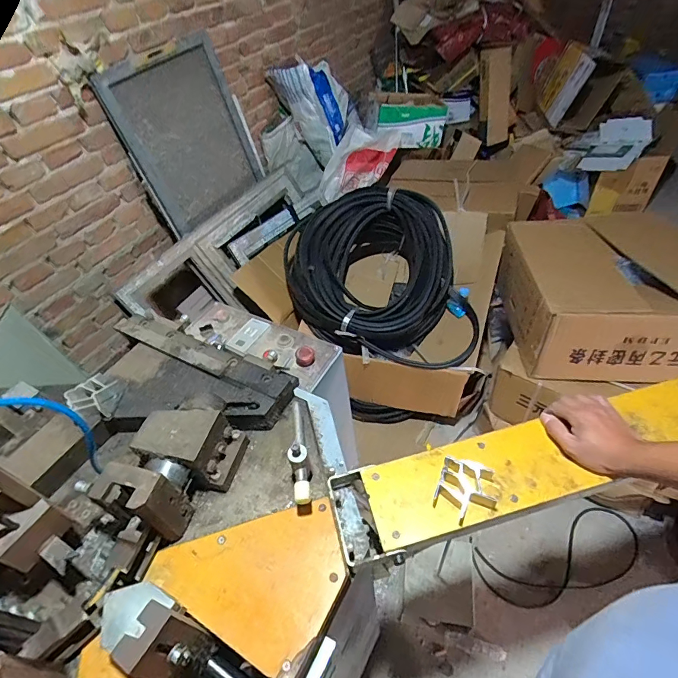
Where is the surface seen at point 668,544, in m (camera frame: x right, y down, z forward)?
(1.059, 0.661, 1.341)

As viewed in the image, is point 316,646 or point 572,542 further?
point 572,542

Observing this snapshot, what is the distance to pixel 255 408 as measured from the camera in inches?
26.40

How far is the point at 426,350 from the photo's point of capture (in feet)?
4.695

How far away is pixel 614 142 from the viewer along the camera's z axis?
230.9 centimetres

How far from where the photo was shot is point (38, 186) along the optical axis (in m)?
1.197

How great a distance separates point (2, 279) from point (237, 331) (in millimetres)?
807

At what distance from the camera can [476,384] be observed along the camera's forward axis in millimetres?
1514

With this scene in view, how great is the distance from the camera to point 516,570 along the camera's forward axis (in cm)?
130.3

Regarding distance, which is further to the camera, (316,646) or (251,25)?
(251,25)

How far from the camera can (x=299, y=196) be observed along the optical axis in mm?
1784

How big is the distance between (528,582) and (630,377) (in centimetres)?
70.1

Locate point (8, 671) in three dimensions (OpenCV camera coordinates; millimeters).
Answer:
(-326, 328, 413)

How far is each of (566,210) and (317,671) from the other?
270.1 centimetres

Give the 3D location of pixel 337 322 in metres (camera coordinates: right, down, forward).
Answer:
(-0.005, -0.053, 1.389)

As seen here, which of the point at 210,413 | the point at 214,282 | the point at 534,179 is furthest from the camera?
the point at 534,179

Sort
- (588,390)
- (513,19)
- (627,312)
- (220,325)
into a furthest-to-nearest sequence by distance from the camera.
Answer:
(513,19) → (588,390) → (627,312) → (220,325)

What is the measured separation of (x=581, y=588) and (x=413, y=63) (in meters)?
2.348

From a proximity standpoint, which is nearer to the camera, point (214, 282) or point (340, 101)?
point (214, 282)

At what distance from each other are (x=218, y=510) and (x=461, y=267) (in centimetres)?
138.8

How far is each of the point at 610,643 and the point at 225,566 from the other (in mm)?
437

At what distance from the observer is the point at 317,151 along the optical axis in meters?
1.858

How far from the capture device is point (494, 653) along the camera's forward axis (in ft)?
3.883
